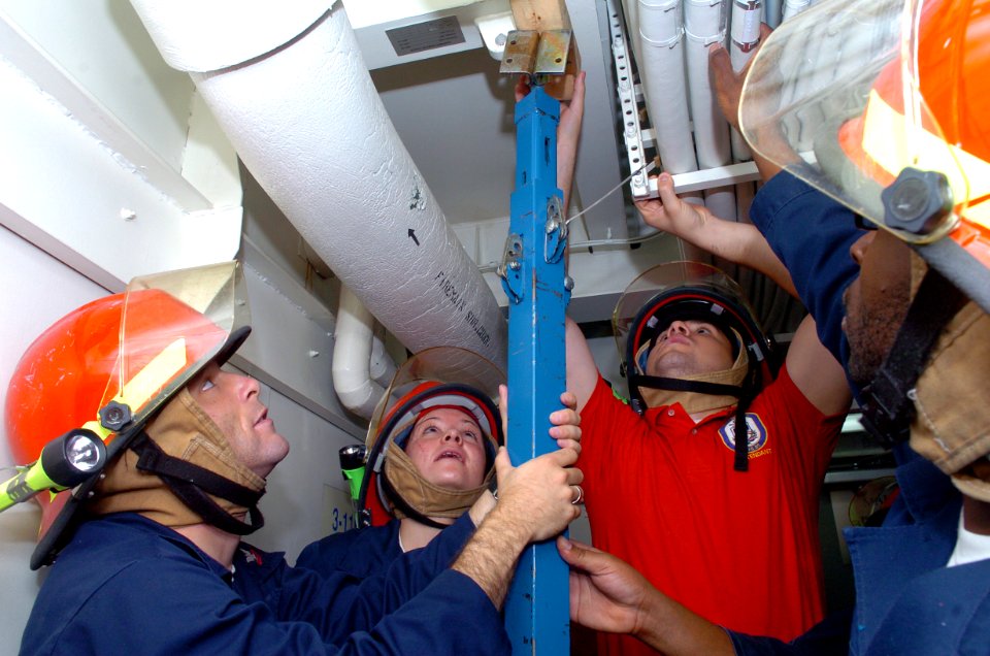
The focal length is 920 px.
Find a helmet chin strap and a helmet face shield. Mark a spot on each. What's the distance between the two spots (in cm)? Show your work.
Helmet chin strap: at (909, 359), depth ≈ 83.5 cm
Helmet face shield: at (174, 332), depth ≈ 128.9 cm
Offset in the image plane ≈ 82.7 cm
Depth offset = 128.9 - 83.5 = 45.4 cm
Total distance = sqrt(offset in the image plane^2 + depth offset^2) = sqrt(82.7^2 + 45.4^2) = 94.3 cm
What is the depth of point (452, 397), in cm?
187.6
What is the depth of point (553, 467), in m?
1.28
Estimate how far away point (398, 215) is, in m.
1.47
